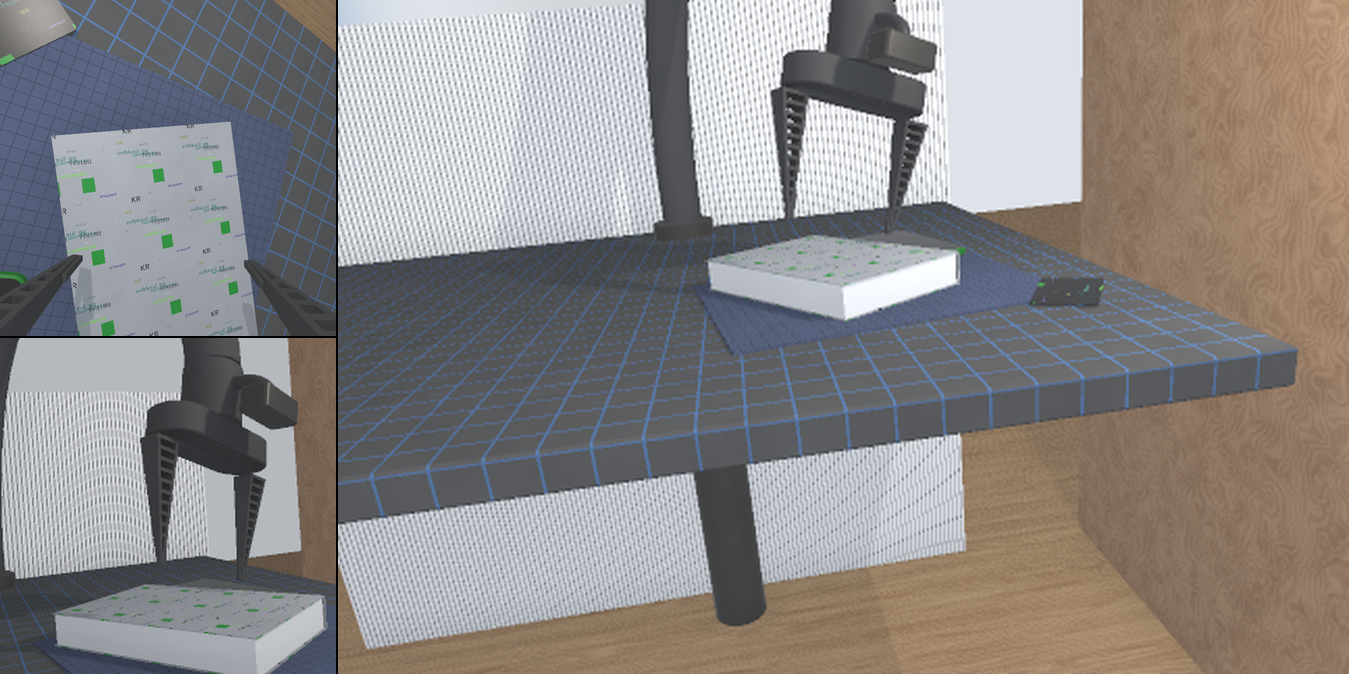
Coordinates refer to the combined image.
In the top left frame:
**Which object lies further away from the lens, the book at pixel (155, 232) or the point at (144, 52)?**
The point at (144, 52).

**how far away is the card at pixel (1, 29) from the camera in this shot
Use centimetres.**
16.2 centimetres.

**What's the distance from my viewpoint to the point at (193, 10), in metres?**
0.215 metres.

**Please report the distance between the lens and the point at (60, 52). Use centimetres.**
17.5 centimetres.

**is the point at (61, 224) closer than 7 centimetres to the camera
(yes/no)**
No.

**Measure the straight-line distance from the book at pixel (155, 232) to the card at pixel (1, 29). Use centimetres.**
19.7 centimetres.

